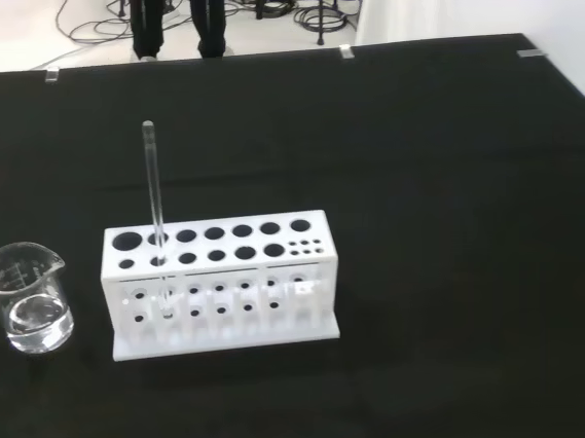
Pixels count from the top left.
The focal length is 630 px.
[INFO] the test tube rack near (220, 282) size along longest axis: 227 millimeters.
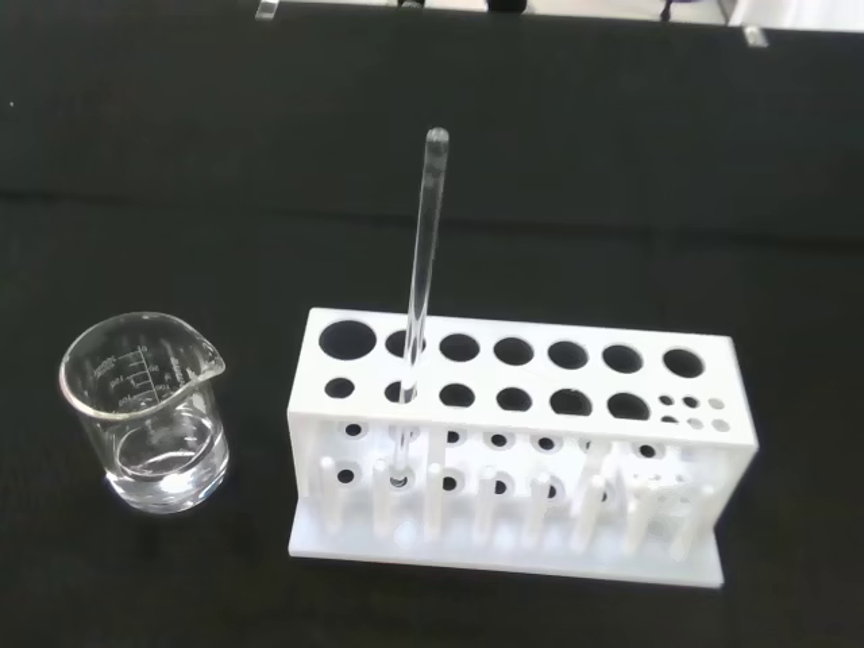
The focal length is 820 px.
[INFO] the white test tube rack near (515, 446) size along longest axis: 227 millimeters.
